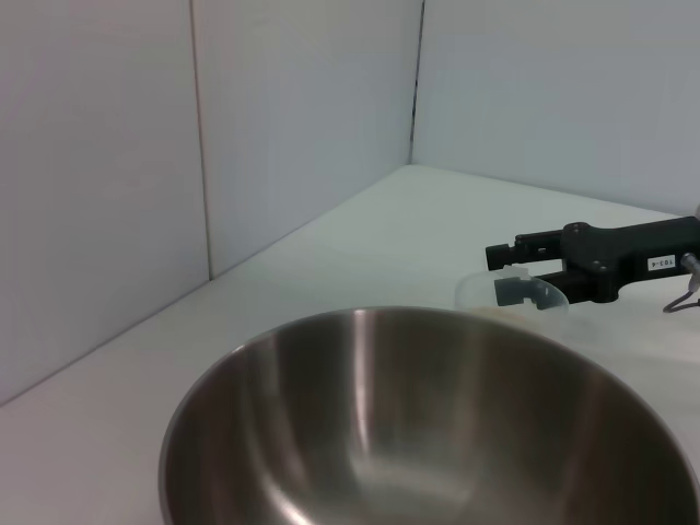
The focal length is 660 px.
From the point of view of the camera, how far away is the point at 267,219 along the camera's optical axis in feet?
2.10

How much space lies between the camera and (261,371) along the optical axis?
0.35m

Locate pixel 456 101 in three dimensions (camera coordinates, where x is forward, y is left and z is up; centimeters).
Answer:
(82.5, -14.1, 20.3)

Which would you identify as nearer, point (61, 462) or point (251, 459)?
point (251, 459)

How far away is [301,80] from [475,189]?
0.921 feet

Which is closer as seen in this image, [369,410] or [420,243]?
[369,410]

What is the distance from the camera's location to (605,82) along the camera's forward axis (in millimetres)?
732

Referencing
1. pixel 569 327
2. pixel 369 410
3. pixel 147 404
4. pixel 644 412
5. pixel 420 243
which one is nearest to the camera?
pixel 644 412

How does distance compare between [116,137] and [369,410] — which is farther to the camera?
[116,137]

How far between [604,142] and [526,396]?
0.49 m

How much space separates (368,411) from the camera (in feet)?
1.29

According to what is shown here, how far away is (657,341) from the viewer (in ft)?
1.70

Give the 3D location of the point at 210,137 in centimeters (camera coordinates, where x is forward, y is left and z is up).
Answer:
(53.9, 10.7, 10.4)

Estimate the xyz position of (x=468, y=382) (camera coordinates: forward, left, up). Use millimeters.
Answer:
(385, -73, -68)

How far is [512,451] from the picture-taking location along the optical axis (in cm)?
37.2

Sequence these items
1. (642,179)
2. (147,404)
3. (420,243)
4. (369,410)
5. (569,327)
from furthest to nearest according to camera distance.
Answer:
(642,179) → (420,243) → (569,327) → (147,404) → (369,410)

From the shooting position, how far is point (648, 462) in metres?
0.30

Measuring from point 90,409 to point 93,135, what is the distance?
18.0cm

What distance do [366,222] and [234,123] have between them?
0.677 ft

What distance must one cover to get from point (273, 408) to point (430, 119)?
578 millimetres

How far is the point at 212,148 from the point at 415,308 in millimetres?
248

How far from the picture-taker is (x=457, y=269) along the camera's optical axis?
62.0 cm

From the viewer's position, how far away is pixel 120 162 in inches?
18.43
